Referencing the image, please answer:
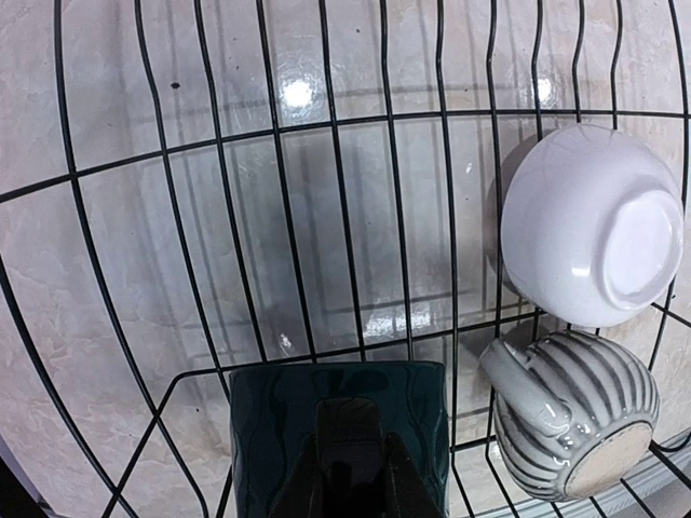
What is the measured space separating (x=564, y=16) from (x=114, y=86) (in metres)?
0.261

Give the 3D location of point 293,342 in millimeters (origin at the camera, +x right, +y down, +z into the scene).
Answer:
(-32, 49, 221)

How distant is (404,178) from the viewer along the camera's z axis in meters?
0.197

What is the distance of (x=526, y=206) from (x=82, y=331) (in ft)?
0.889

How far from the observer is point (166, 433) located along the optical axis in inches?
6.69

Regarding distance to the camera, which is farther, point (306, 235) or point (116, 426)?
point (116, 426)

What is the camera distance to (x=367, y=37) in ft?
0.561

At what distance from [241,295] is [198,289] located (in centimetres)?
2.5

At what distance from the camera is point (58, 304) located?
0.654 feet

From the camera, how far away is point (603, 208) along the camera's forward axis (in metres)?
0.135

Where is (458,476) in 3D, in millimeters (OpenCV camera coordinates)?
(93, 180, 273)

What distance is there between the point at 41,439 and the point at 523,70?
1.504ft

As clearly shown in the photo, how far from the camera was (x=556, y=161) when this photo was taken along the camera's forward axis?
0.153m

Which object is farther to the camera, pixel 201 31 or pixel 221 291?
pixel 221 291

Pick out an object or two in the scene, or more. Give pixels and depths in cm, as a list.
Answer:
- mug (270, 432): 11.2 cm

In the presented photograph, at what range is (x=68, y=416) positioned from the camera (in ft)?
0.330

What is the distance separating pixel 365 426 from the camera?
8.1 cm
